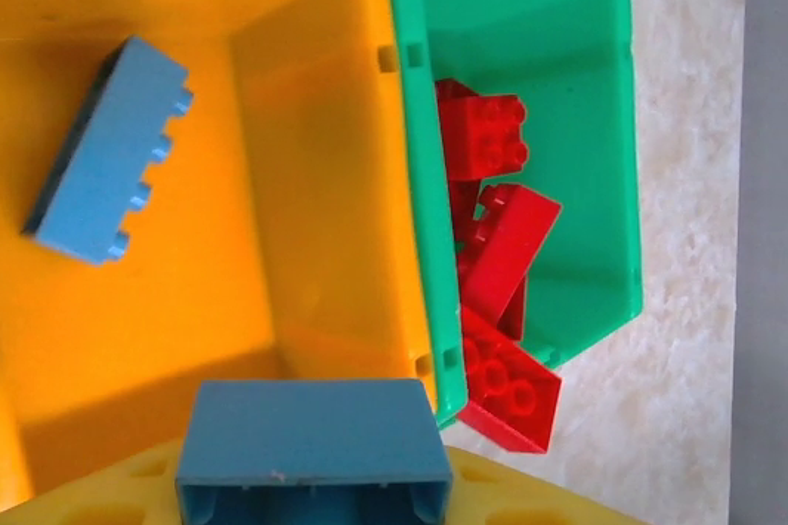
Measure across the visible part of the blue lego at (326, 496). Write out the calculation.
Real size ≈ 3.1 cm
Edges: (179, 496), (447, 496)
Size in the image = 447 − 179 = 268 px
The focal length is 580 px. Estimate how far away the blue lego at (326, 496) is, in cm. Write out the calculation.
Depth = focal length × real size / size in the image = 580 × 3.1 / 268 = 6.7 cm
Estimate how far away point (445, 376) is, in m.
0.176
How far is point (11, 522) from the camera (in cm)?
6.6
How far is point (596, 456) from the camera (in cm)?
37.9
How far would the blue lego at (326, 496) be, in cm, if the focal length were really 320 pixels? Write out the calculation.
Depth = focal length × real size / size in the image = 320 × 3.1 / 268 = 3.7 cm
